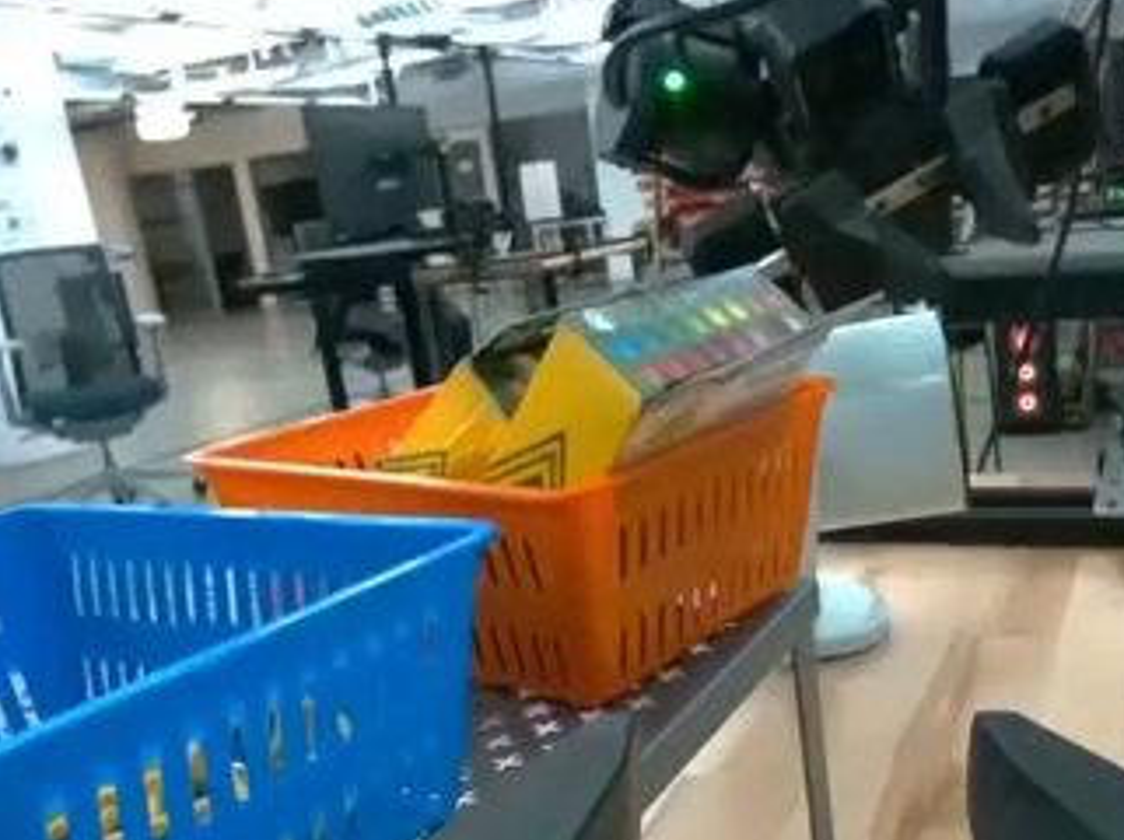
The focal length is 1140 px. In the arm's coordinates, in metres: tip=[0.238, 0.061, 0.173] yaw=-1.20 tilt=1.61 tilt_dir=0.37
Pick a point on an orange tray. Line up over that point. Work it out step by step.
Orange tray: pixel (639, 558)
Going straight down, the gripper lands: below the picture
Error right in the picture ≈ -0.029 m
Error up in the picture ≈ 0.148 m
Picture right, in the arm's axes = (cos(yaw), sin(yaw)) = (cos(-1.20), sin(-1.20)) = (0.362, -0.932)
Picture up, in the arm's axes = (-sin(yaw), cos(yaw)) = (0.932, 0.362)
Move = error right × picture right + error up × picture up = -0.029 × (0.362, -0.932) + 0.148 × (0.932, 0.362) = (0.127, 0.081) m
New position = tip + move = (0.238, 0.061) + (0.127, 0.081) = (0.365, 0.142) m
Distance to move = √(0.127² + 0.081²) = 0.151 m
Lined up already (within 0.02 m)? 0.151 ≥ 0.02, so no
